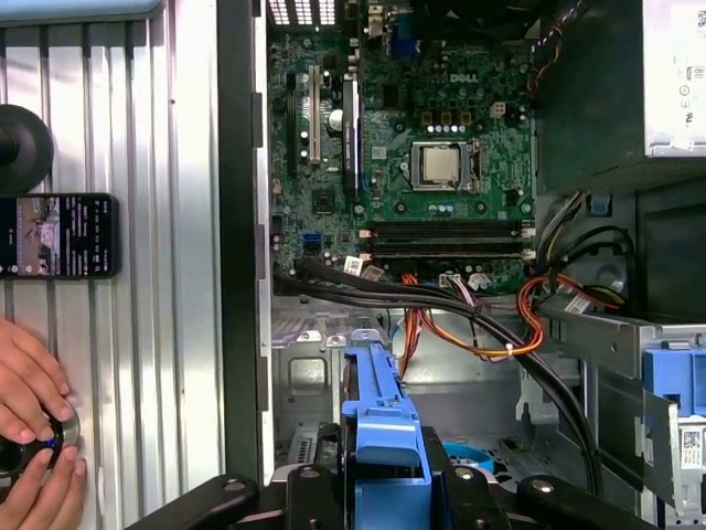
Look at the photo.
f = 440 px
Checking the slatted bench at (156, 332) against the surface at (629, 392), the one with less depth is the surface at (629, 392).
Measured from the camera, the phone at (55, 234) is 39.8 centimeters away.
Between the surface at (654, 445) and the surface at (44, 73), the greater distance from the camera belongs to the surface at (44, 73).
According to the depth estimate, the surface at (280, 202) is 40.0 centimeters from the camera.
